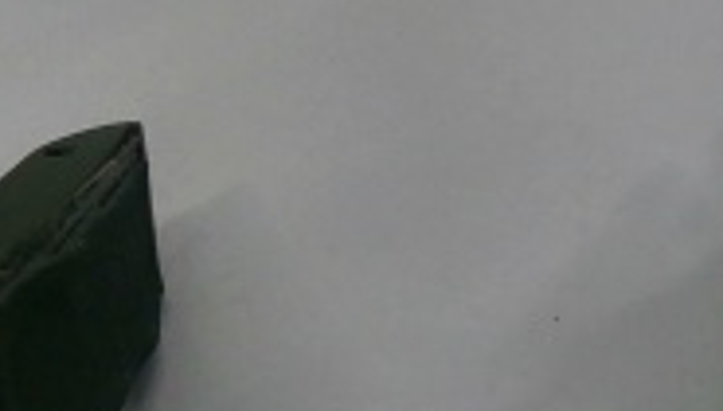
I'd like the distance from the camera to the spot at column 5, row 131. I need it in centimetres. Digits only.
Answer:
11.8
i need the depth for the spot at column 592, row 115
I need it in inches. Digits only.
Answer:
4.5
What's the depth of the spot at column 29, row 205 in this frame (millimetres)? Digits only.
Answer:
74
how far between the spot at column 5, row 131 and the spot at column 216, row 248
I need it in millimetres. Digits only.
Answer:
35
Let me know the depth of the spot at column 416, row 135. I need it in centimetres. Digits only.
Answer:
11.5
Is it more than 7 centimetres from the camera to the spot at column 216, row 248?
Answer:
Yes
